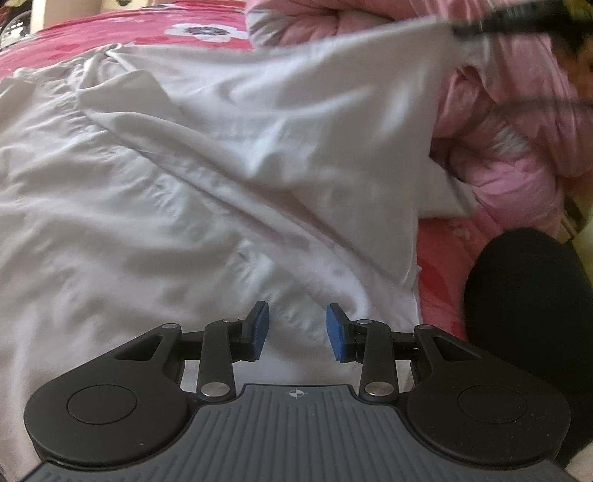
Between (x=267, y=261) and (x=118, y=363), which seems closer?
(x=118, y=363)

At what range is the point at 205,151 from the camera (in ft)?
0.646

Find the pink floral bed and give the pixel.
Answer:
(122, 33)

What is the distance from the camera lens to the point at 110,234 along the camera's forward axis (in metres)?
0.150

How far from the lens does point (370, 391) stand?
61 millimetres

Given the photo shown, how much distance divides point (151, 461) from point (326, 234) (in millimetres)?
177

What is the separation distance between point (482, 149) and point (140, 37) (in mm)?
728

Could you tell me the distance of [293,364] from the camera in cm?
15.0

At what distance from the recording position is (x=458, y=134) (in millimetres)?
394

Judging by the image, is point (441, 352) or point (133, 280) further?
point (133, 280)

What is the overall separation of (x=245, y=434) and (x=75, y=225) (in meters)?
0.175

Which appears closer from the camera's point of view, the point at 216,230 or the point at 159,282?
the point at 159,282

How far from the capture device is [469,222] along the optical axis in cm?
35.6

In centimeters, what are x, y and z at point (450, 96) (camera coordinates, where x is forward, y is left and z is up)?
(34.3, -23.7, 23.8)

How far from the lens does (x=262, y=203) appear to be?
19.2 cm

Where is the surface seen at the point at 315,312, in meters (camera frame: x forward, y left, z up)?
(0.165, -0.010, -0.037)

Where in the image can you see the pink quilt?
(526, 122)

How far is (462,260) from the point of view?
29.5cm

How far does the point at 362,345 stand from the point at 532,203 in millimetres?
476
